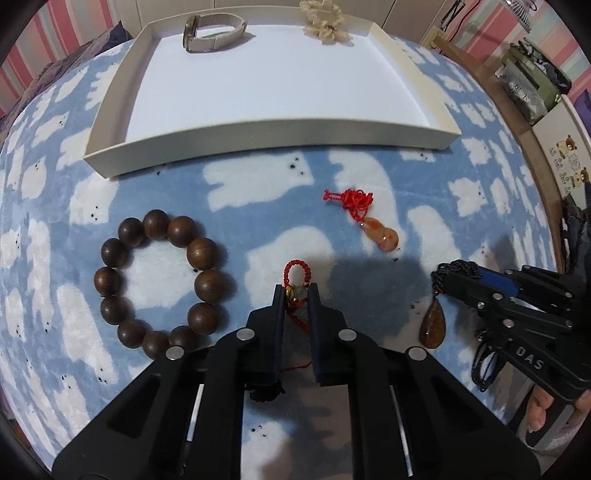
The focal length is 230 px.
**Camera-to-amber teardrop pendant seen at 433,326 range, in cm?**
14.3 cm

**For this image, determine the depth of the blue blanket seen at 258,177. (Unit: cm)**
15.5 cm

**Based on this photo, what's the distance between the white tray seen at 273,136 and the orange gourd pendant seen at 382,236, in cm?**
10.4 cm

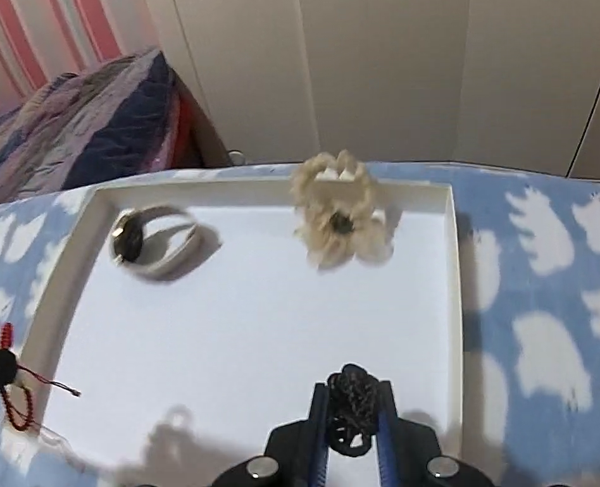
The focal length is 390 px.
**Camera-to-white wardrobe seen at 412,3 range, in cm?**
77.5 cm

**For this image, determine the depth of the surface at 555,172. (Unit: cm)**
104.6 cm

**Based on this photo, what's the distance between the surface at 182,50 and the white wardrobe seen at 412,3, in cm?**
60.9 cm

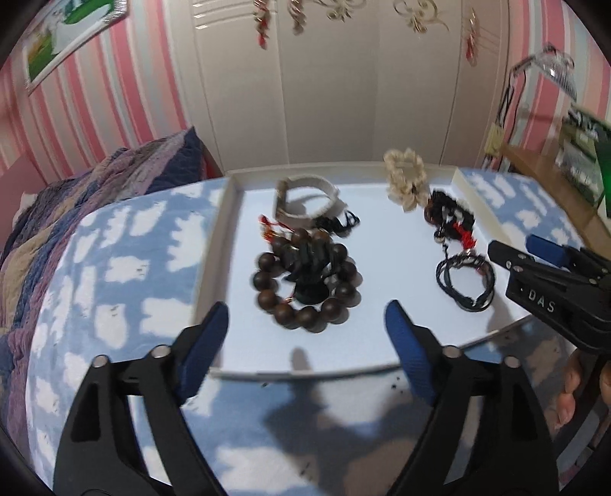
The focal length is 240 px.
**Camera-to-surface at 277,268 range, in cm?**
21.5 cm

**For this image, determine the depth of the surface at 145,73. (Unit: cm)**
96.7 cm

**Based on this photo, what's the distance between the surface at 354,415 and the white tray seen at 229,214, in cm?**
24.4 cm

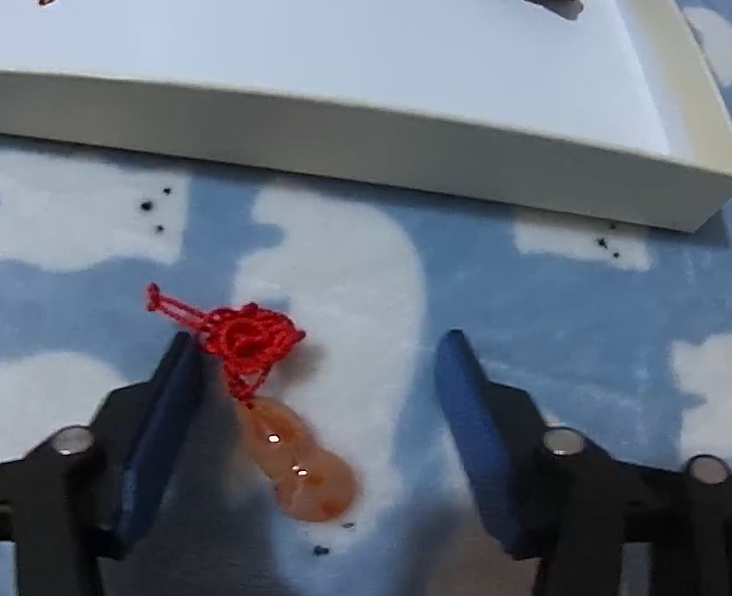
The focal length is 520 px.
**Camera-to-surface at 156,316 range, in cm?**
12.7 cm

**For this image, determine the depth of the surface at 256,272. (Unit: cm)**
13.5 cm

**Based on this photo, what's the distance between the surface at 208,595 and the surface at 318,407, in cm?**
5.3 cm

